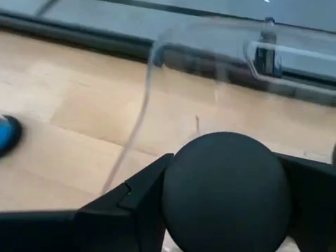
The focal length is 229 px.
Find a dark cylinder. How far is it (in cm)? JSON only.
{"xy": [224, 189], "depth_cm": 7.7}
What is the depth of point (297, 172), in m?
0.079
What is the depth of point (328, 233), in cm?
6.4
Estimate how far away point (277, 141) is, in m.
0.208
